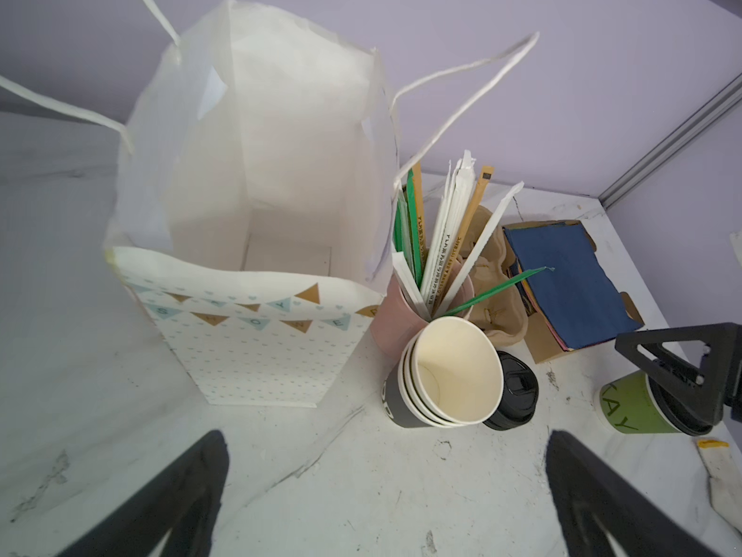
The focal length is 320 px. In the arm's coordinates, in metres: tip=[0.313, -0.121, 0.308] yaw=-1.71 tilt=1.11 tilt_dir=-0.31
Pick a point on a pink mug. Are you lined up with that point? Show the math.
Pink mug: at (398, 323)
Spot straight below the gripper: (303, 491)
Offset right in the image: about 0.074 m
Offset up in the image: about 0.148 m
Image right, in the arm's axes = (cos(yaw), sin(yaw)) = (cos(-1.71), sin(-1.71)) = (-0.139, -0.990)
Image up, in the arm's axes = (-sin(yaw), cos(yaw)) = (0.990, -0.139)
Move = offset right * image right + offset up * image up = 0.074 * (-0.139, -0.990) + 0.148 * (0.990, -0.139) = (0.136, -0.094) m
Target = tip + move = (0.313, -0.121) + (0.136, -0.094) = (0.449, -0.215) m
Distance to move = sqrt(0.136^2 + (-0.094)^2) = 0.165 m
Lined up (within 0.02 m)? 0.165 >= 0.02, so no
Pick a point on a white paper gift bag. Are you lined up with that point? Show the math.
White paper gift bag: at (263, 173)
Spot straight below the gripper: (303, 491)
Offset right in the image: about -0.098 m
Offset up in the image: about 0.272 m
Image right, in the arm's axes = (cos(yaw), sin(yaw)) = (cos(-1.71), sin(-1.71)) = (-0.139, -0.990)
Image up, in the arm's axes = (-sin(yaw), cos(yaw)) = (0.990, -0.139)
Move = offset right * image right + offset up * image up = -0.098 * (-0.139, -0.990) + 0.272 * (0.990, -0.139) = (0.283, 0.059) m
Target = tip + move = (0.313, -0.121) + (0.283, 0.059) = (0.596, -0.062) m
Distance to move = sqrt(0.283^2 + 0.059^2) = 0.289 m
Lined up (within 0.02 m)? 0.289 >= 0.02, so no
